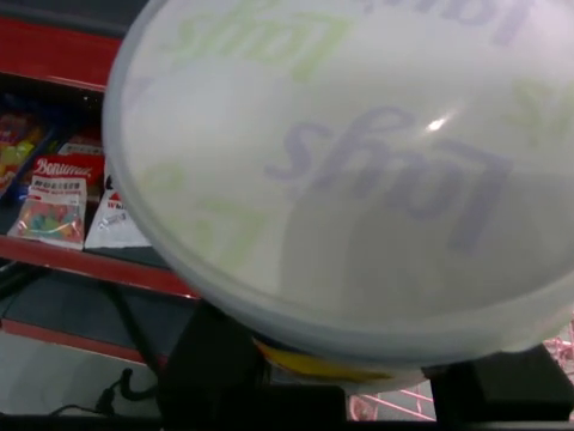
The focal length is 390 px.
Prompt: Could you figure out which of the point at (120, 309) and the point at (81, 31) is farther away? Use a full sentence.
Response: Seen from the camera, of the point at (120, 309) and the point at (81, 31) the further one is the point at (120, 309).

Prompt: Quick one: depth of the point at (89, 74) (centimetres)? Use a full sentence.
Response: The depth of the point at (89, 74) is 30.7 cm.

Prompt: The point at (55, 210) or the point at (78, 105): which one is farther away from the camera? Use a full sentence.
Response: Of the point at (55, 210) and the point at (78, 105), the more distant from the viewpoint is the point at (78, 105).

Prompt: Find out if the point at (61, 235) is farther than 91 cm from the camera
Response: no

